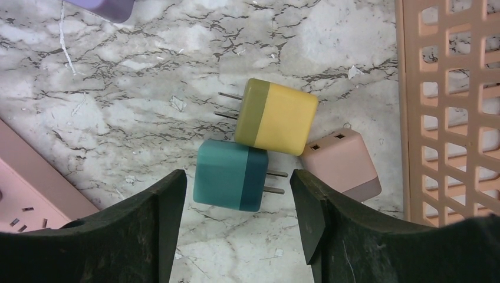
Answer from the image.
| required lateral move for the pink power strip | Left. |
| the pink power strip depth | 164 mm. |
